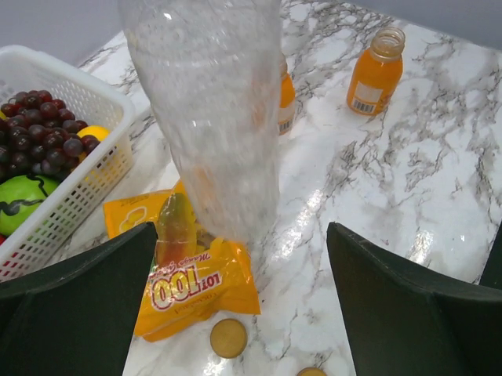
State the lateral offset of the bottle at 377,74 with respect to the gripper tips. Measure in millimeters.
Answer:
right 171 millimeters
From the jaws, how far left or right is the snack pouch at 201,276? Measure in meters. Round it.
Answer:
left 0.04 meters
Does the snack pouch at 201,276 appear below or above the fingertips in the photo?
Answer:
below
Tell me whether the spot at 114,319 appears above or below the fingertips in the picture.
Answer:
below
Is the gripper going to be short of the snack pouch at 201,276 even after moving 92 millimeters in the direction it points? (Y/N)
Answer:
N
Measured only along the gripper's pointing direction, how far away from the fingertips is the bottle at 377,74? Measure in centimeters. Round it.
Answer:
30 centimeters
